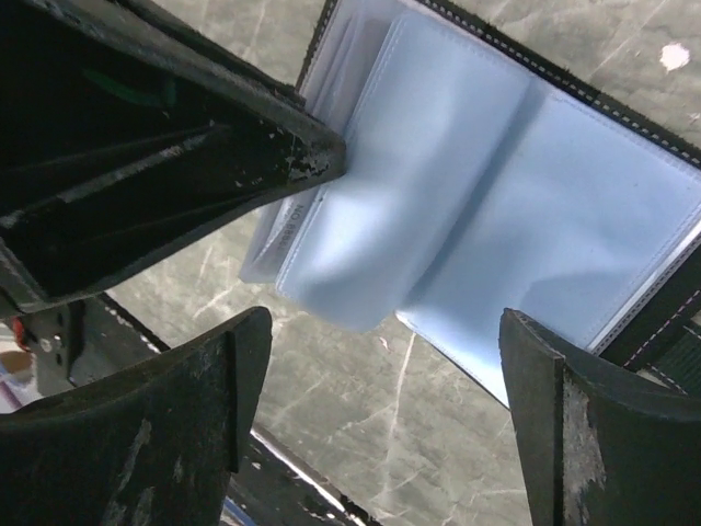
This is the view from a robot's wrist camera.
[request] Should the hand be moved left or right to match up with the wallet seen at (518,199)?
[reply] right
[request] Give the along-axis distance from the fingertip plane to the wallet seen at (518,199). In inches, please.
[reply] 1.1
